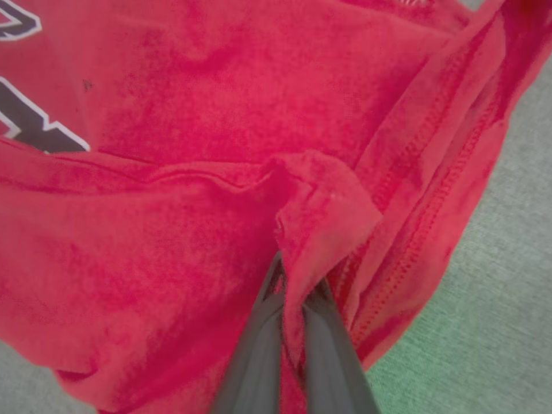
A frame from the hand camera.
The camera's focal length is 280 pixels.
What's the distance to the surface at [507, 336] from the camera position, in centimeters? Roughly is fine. 10 cm.
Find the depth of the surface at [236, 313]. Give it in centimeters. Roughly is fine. 11 cm.
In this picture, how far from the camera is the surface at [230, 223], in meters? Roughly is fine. 0.11 m.
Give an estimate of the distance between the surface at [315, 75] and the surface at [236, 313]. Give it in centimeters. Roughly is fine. 10 cm.
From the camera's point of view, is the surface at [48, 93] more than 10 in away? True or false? False.
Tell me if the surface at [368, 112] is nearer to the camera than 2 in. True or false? False.
